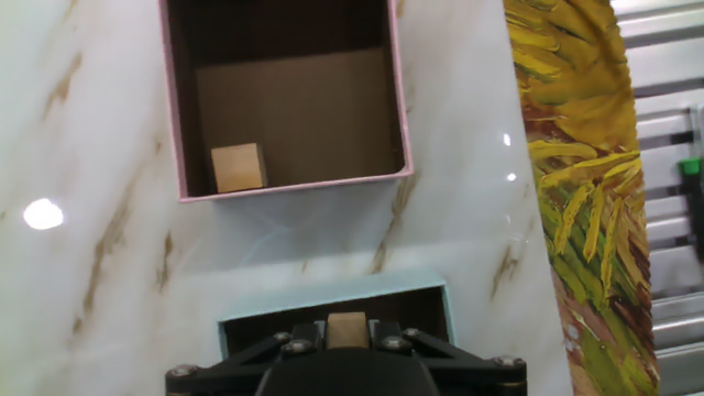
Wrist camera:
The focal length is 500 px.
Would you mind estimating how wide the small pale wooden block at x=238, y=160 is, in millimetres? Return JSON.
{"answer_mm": 33}

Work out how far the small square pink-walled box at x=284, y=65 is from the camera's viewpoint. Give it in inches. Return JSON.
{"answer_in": 14.5}

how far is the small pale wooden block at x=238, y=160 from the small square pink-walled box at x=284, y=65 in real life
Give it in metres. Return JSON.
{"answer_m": 0.083}

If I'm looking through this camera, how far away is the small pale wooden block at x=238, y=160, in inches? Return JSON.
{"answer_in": 13.4}

